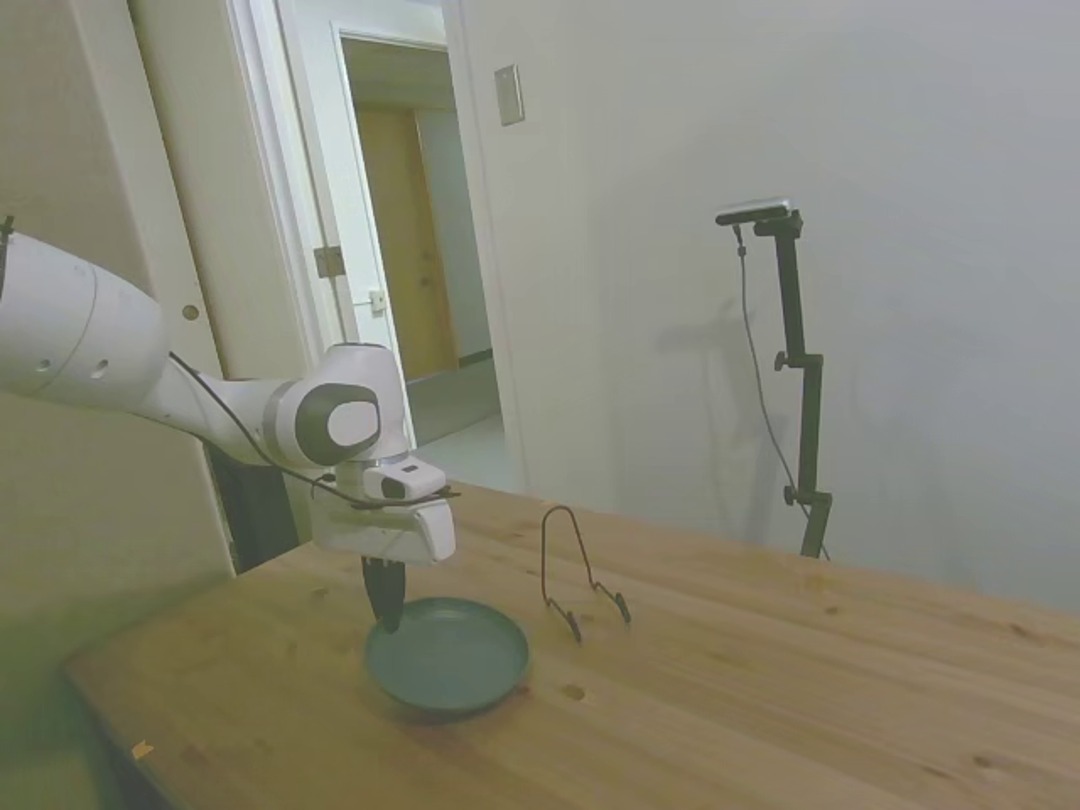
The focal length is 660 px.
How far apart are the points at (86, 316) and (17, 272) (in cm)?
4.6
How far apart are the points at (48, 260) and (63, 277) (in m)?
0.014
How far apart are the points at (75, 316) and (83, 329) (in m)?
0.010
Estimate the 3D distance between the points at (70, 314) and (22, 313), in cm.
2.7
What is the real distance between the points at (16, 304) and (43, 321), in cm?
1.8
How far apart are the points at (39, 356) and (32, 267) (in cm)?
5.9
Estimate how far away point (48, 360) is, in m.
0.449
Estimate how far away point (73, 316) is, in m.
0.452
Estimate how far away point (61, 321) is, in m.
0.447
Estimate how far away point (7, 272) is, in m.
0.423
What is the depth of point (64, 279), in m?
0.452
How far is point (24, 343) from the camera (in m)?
0.435
